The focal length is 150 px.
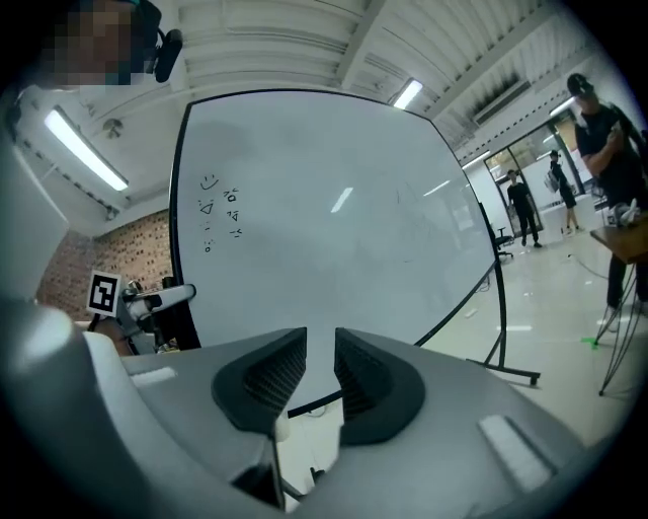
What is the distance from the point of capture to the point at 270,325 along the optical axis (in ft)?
0.888
